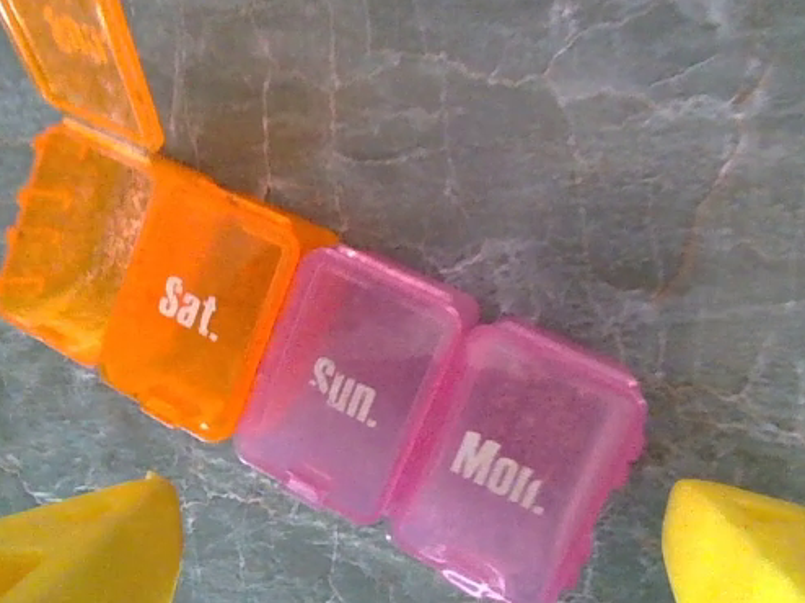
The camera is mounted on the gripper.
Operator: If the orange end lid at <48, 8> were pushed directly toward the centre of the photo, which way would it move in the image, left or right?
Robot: right
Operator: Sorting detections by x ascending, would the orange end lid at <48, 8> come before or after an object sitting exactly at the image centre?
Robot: before
